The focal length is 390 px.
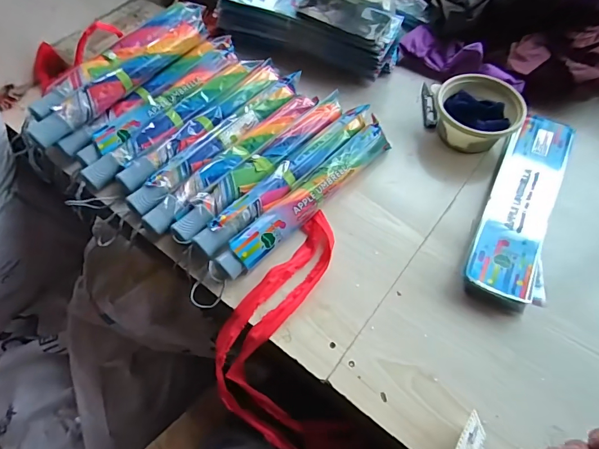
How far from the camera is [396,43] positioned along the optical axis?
685 mm

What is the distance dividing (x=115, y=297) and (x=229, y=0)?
637 mm

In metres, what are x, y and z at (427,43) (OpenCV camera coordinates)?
(0.240, -0.339, 0.725)

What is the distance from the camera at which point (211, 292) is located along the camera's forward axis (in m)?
0.533

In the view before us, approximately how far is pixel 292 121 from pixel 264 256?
0.238 m

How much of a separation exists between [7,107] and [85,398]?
1.853 ft

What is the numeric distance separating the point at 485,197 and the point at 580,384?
268 mm

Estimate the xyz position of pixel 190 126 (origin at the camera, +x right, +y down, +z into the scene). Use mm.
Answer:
(-180, -161, 635)

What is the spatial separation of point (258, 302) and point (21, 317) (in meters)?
0.663

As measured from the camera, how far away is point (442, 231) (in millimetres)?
563

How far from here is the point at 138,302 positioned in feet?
2.564

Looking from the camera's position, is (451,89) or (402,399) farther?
(451,89)

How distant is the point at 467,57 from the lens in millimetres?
677

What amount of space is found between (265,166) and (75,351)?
1.843ft

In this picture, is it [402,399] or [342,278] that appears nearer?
[402,399]

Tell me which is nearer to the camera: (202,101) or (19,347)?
(202,101)

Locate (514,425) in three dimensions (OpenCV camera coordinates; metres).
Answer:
(0.248, 0.231, 0.446)

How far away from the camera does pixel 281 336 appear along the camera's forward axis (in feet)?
1.632

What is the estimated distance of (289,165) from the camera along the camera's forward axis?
58.9 cm

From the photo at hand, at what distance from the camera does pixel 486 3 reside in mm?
689

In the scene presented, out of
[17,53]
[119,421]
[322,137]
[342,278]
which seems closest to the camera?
[342,278]

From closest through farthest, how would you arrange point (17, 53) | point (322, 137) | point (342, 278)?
1. point (342, 278)
2. point (322, 137)
3. point (17, 53)

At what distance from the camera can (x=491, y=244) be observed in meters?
0.521
